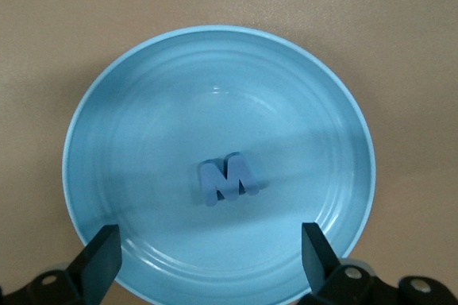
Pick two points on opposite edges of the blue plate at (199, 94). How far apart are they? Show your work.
True size ≈ 19.2 cm
Edges: (63, 165), (375, 165)
Size in pixels = 375 − 63 = 312 px
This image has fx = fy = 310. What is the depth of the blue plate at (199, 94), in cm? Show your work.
Distance = focal length × true size / size in pixels = 310 × 19.2 / 312 = 19.1 cm
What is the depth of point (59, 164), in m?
0.216
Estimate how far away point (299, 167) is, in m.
0.210
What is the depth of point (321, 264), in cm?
11.5
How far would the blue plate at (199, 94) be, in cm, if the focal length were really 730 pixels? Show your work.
Distance = focal length × true size / size in pixels = 730 × 19.2 / 312 = 44.9 cm
